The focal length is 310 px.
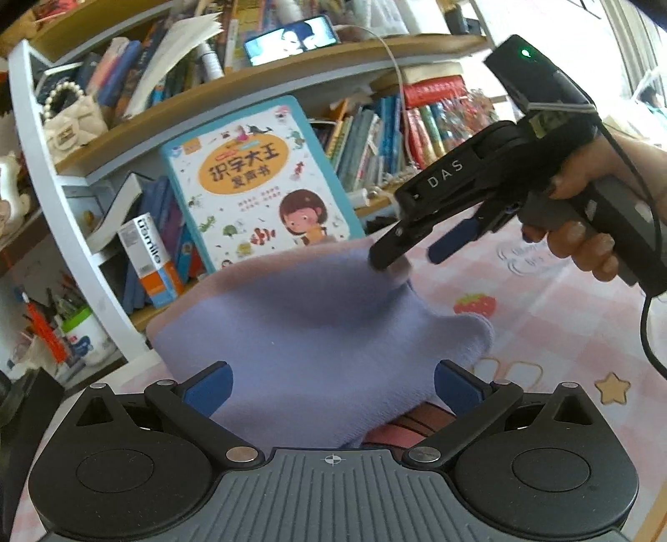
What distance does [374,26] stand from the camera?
39.9 cm

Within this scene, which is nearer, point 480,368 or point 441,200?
point 441,200

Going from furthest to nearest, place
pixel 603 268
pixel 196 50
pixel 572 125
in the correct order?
pixel 196 50, pixel 603 268, pixel 572 125

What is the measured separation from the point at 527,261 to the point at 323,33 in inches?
18.50

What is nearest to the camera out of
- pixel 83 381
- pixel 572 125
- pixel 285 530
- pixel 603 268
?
pixel 285 530

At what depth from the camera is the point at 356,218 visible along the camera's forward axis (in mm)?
490

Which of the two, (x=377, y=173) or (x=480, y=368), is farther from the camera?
(x=377, y=173)

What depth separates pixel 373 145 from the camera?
1.840 ft

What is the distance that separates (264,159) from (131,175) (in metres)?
0.21

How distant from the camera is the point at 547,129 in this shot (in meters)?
0.12

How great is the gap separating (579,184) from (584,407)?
0.418ft

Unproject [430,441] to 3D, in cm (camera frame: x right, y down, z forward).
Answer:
(2.2, 3.5, 6.4)

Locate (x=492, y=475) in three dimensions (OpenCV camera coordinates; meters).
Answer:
(0.031, 0.037, 0.048)

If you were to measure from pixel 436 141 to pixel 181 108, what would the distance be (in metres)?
0.50

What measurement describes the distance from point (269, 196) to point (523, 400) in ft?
1.45

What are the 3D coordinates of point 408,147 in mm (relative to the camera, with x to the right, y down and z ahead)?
(154, -290, 589)

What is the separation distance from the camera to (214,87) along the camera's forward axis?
1.224 ft

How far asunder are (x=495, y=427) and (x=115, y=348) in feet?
1.98

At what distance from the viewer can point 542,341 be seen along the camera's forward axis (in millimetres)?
177

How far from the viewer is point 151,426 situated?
0.08 meters

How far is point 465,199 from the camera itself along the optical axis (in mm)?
165

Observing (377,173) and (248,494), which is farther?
(377,173)

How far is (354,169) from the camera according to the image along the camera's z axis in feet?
1.83
